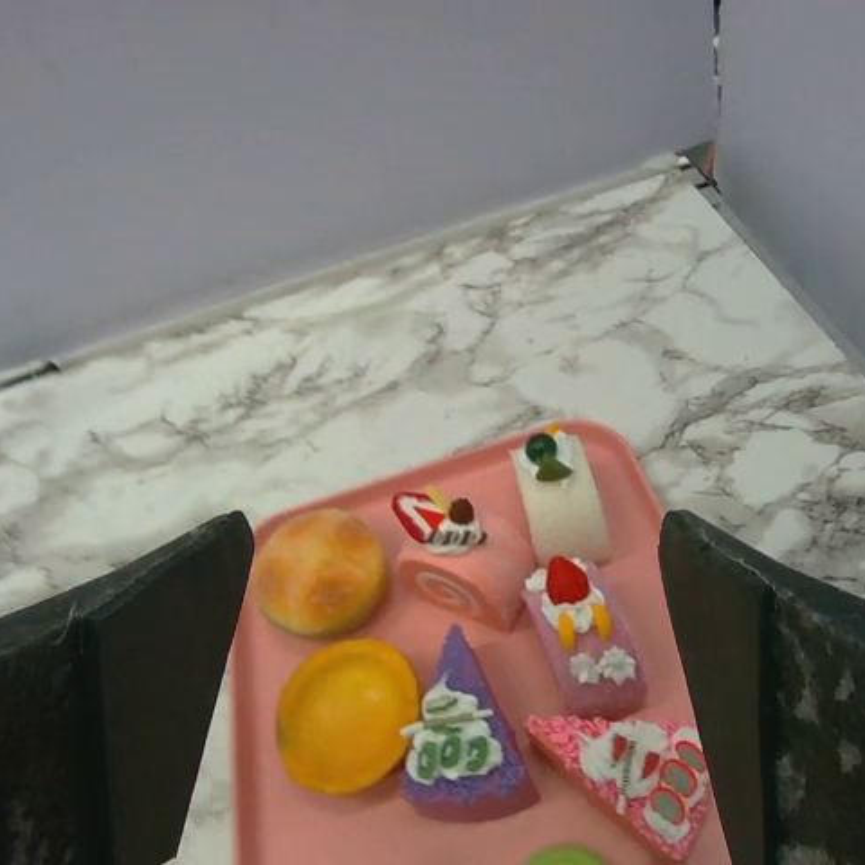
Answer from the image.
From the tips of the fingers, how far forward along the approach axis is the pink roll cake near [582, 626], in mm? Roughly 38 mm.
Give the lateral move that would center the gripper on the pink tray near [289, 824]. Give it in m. Maybe 0.07 m left.
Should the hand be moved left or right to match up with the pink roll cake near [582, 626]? The answer is right.
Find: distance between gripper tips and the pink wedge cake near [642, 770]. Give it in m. Around 0.15 m, I'd say.
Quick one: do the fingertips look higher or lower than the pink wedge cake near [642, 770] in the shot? The fingertips are higher in the shot.
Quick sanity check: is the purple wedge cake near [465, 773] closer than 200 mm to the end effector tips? yes
